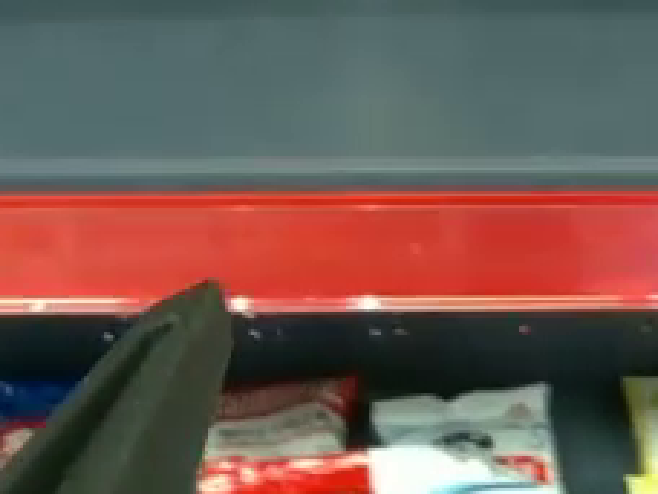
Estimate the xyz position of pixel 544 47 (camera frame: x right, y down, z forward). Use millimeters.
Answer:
(72, -66, 319)

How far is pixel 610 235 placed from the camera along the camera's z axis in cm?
25.4

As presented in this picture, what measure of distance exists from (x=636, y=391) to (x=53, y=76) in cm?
42.6

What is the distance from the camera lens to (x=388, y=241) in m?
0.265

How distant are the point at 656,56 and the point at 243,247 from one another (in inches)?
5.82

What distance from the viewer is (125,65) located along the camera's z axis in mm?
340

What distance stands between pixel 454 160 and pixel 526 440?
36.6 cm

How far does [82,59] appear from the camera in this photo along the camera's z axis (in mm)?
347

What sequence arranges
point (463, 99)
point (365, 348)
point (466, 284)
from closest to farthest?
1. point (466, 284)
2. point (463, 99)
3. point (365, 348)

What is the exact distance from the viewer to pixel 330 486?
1.881 feet

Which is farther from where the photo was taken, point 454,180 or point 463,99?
point 463,99

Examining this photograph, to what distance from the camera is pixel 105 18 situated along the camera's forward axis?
0.370 m

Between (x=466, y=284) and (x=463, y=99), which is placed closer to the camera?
(x=466, y=284)

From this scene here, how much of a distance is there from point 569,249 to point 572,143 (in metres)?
0.034

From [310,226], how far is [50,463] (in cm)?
17.3

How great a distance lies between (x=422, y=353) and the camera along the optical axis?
0.646 metres

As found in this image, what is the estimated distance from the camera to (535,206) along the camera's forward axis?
0.255 meters

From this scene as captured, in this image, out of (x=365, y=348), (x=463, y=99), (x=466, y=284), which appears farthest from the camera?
(x=365, y=348)

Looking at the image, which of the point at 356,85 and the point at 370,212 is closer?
the point at 370,212

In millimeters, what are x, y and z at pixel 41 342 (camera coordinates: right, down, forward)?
(-186, 66, 684)

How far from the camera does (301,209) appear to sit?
267 mm

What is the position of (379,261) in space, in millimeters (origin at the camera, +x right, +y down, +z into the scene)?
(15, 4, 267)

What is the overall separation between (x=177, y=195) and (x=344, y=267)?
0.049 metres
